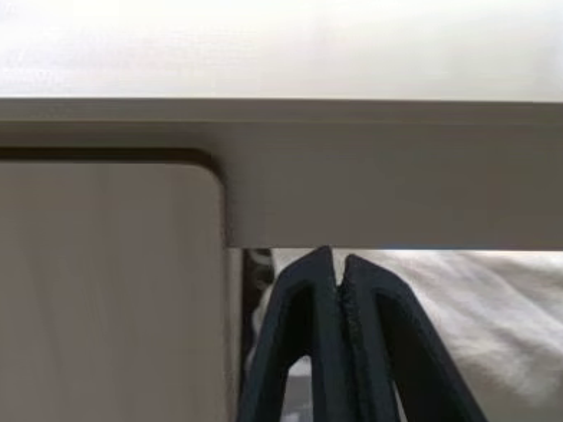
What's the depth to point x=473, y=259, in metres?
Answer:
0.847 metres
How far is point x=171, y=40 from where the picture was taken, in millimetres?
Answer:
558 millimetres
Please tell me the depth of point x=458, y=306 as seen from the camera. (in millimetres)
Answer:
831 millimetres
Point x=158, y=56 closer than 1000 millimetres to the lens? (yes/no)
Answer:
Yes
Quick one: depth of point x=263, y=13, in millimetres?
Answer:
591 millimetres
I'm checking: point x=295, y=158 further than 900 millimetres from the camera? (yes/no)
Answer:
No
